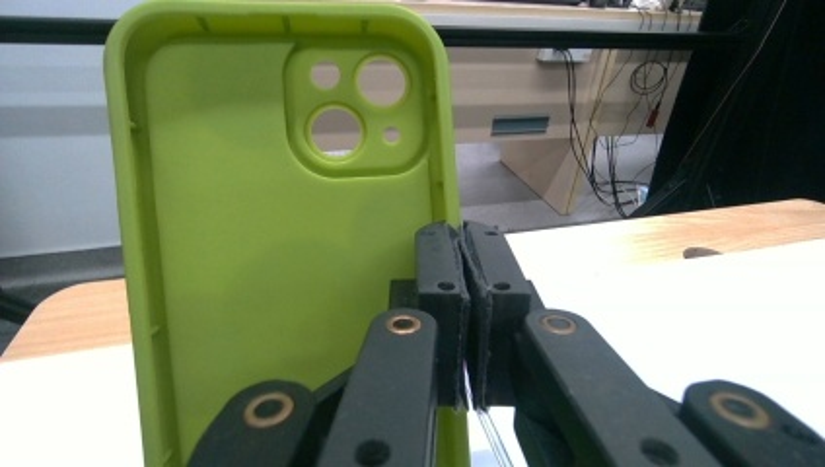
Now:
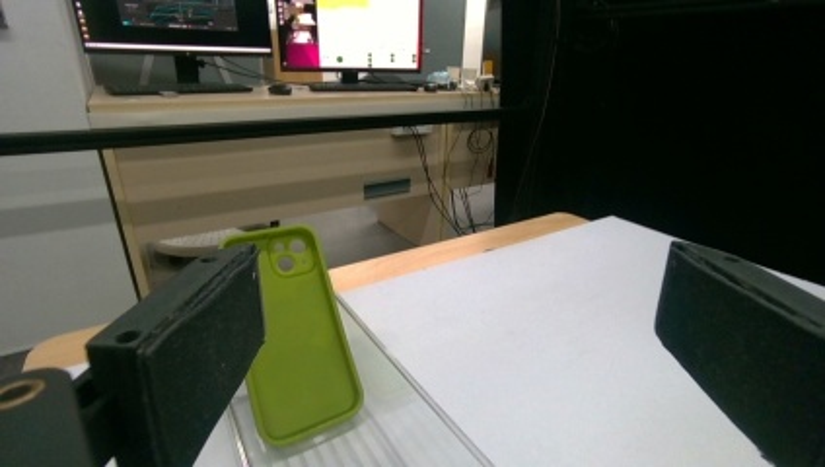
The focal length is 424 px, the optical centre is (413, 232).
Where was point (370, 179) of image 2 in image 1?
[501, 113]
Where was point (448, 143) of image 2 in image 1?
[606, 77]
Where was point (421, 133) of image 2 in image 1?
[575, 60]
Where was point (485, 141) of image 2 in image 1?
[655, 79]
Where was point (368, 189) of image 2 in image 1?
[497, 124]
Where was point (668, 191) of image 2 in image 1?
out of view
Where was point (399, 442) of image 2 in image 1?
out of view
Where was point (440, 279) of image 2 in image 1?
[624, 299]
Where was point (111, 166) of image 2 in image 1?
hidden
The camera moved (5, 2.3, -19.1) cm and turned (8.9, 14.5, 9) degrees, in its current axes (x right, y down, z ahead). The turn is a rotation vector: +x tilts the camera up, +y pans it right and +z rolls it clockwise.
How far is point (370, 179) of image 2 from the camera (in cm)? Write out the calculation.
In image 1: (501, 113)
Lens distortion: small
Without the rotation = (501, 113) rotated by (-8.9, -14.5, -9) degrees = (378, 180)
Shift in x = 378 - 370 = 8 px, too small to triangulate
Estimated depth ~ 167.0 cm
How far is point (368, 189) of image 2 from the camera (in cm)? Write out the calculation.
In image 1: (497, 124)
Lens distortion: small
Without the rotation = (497, 124) rotated by (-8.9, -14.5, -9) degrees = (376, 190)
Shift in x = 376 - 368 = 8 px, too small to triangulate
Estimated depth ~ 168.1 cm
